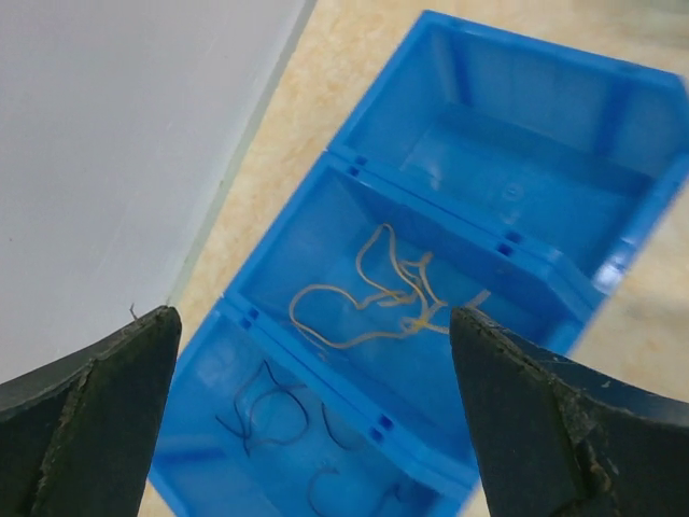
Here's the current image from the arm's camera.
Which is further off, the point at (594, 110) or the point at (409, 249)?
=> point at (409, 249)
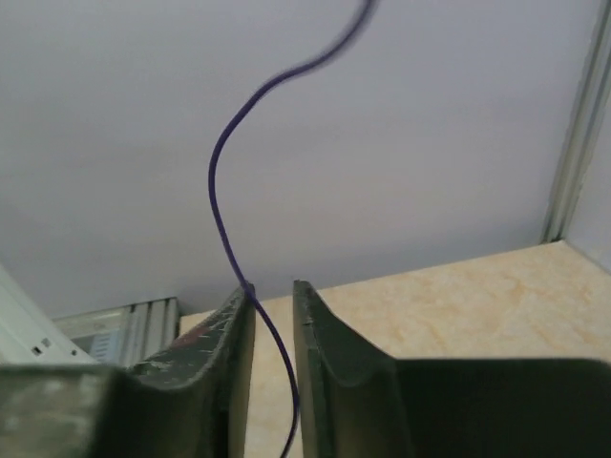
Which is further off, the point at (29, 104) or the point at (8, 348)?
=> point at (29, 104)
